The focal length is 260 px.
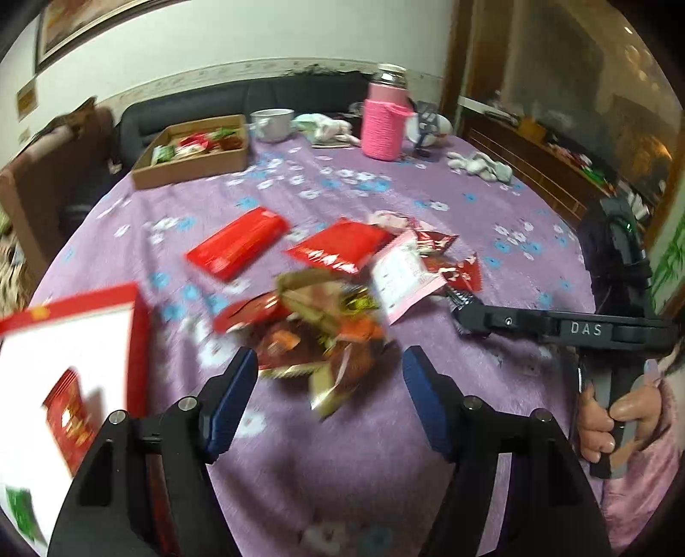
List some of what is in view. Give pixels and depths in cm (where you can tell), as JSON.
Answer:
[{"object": "red packet", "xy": [69, 416]}, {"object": "white cup", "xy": [272, 124], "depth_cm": 44.9}, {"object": "red-rimmed white tray", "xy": [63, 342]}, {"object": "purple flowered tablecloth", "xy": [343, 428], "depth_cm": 14.2}, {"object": "pink knitted flask", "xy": [380, 124], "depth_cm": 39.4}]

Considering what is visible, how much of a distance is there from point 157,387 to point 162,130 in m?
1.530

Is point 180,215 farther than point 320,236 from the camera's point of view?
Yes

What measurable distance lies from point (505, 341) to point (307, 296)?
17.6 centimetres

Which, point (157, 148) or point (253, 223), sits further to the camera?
point (157, 148)

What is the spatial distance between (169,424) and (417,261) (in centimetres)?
20.0

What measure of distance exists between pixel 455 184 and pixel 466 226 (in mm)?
139

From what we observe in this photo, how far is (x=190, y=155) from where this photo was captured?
0.392 metres

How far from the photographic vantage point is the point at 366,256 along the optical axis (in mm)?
221

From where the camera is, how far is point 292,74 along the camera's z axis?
1245 millimetres

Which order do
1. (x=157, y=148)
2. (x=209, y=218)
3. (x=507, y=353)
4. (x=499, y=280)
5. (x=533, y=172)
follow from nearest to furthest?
1. (x=507, y=353)
2. (x=499, y=280)
3. (x=209, y=218)
4. (x=157, y=148)
5. (x=533, y=172)

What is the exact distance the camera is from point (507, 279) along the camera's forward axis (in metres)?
0.246

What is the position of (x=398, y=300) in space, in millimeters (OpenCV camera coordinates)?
(53, 15, 200)

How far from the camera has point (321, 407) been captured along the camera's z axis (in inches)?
4.89

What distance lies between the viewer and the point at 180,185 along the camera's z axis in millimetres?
339

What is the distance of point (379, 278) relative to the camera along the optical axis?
0.219 metres

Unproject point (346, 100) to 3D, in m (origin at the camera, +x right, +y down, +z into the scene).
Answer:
(0.100, -1.051, 1.273)

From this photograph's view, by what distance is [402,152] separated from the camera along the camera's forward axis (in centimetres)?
49.3
